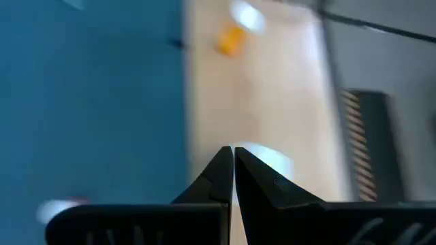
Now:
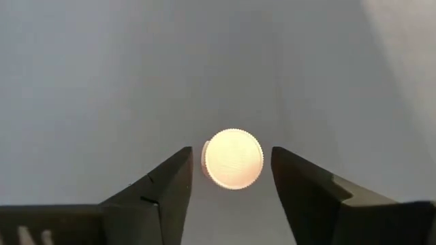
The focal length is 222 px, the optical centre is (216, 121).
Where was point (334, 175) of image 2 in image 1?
on the gripper
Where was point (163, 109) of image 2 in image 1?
[56, 172]
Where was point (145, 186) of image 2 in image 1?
on the gripper
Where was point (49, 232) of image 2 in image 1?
on the gripper
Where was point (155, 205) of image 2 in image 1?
on the gripper
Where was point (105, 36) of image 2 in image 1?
[33, 127]
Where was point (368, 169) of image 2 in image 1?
hidden
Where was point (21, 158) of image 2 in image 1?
out of view
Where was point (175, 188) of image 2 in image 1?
on the gripper
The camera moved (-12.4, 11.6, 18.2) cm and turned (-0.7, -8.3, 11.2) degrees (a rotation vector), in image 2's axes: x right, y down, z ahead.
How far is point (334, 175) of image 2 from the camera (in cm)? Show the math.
In image 1: it moves with the camera, so can't triangulate
Depth by eye: about 7.5 cm
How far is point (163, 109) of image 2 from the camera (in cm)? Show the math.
In image 1: (56, 172)
Lens distortion: small
With the camera's turn undone = (56, 172) rotated by (0.7, 8.3, -11.2) degrees = (112, 190)
Parallax in y = 190 - 109 = 81 px
Pixels from centre = 190 - 121 = 69 px
Depth = (focal length * move down - pixels from centre * move ahead) / parallax = (222 * 11.6 - 69 * 18.2) / 81 = (2575.2 - 1255.8) / 81 = 1319.4 / 81 = 16.3 cm
